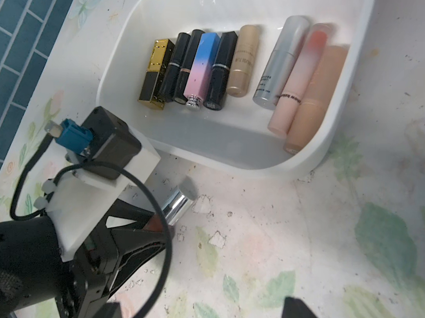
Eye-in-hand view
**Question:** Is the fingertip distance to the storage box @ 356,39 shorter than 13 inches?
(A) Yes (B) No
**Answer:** A

